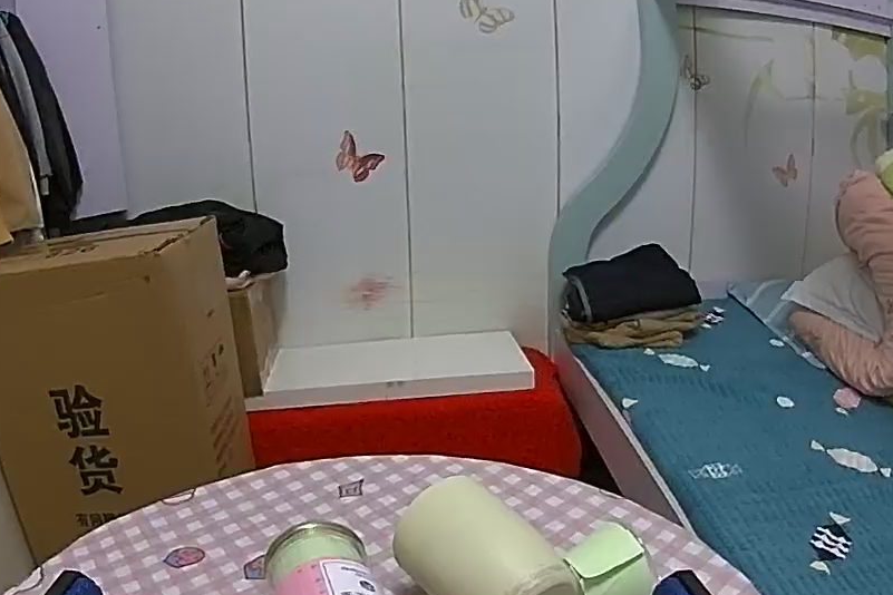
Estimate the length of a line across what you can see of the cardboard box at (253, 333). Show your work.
Physical size ≈ 27.7 cm
Edges: (253, 276), (253, 396)
Size in the image = 396 − 276 = 120 px
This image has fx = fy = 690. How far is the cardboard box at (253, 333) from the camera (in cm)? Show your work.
Depth = focal length × physical size ÷ size in the image = 690 × 27.7 ÷ 120 = 159.3 cm
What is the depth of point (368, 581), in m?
0.384
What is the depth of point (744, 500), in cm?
96.9
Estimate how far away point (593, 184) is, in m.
1.695
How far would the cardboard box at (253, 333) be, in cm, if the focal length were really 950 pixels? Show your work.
Depth = focal length × physical size ÷ size in the image = 950 × 27.7 ÷ 120 = 219.3 cm
